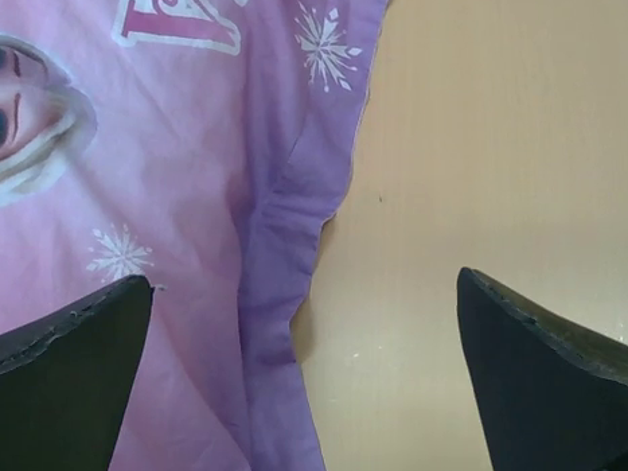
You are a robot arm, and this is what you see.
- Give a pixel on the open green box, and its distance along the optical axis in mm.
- Not in frame.
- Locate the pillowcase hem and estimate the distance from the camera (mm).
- <291, 241>, 364mm
